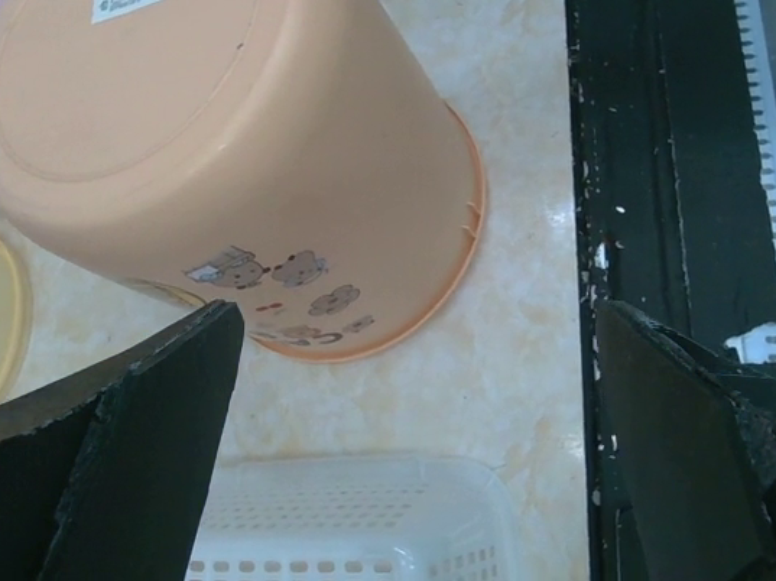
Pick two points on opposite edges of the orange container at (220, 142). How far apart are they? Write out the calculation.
True size ≈ 30.4 cm
Edge pixels: (6, 3), (482, 210)
Size in the image = √((482 - 6)² + (210 - 3)²) = 519 px
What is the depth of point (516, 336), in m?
0.431
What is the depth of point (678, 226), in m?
0.415
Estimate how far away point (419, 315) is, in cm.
43.7
